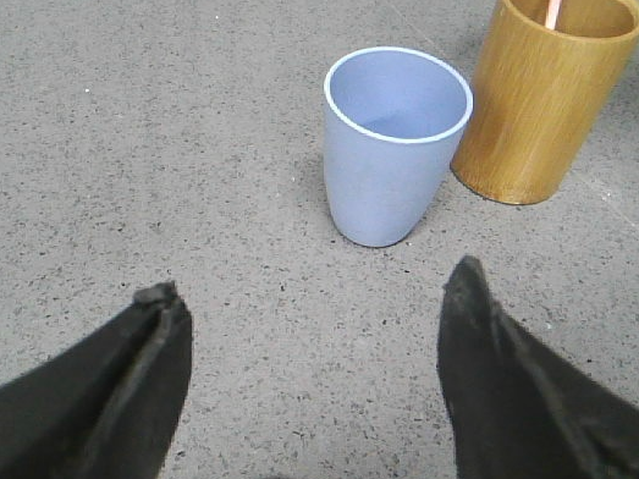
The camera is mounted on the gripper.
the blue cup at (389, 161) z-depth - 29.7 centimetres
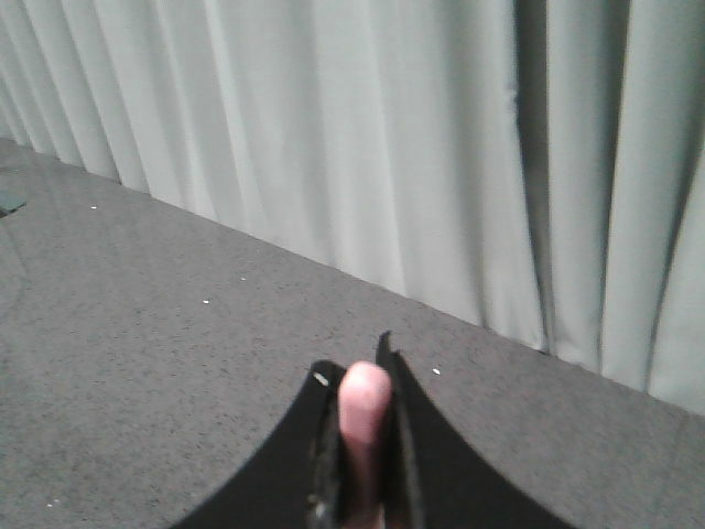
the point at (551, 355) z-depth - 66.3 centimetres
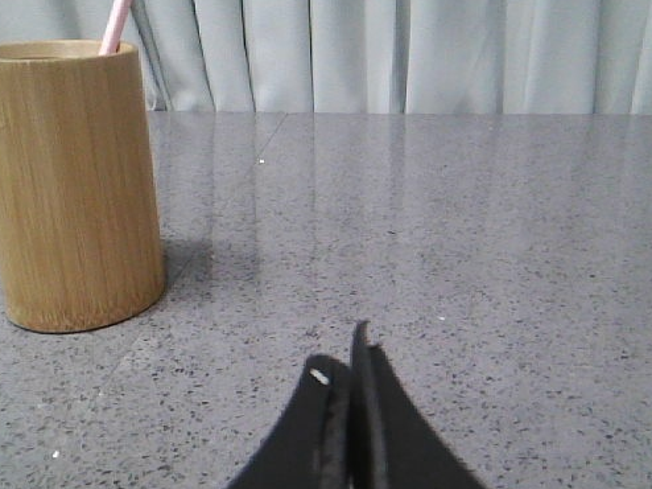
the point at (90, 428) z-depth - 25.8 centimetres
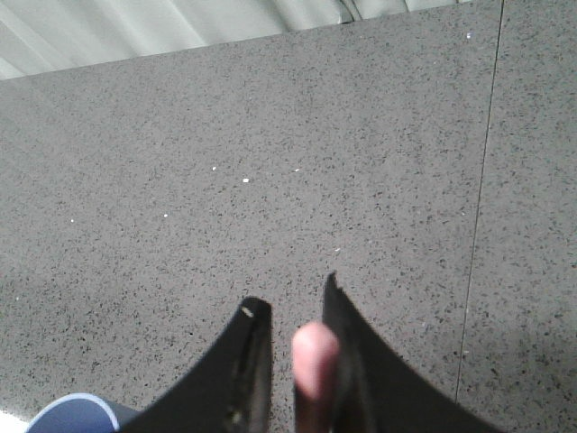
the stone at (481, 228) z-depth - 30.7 centimetres
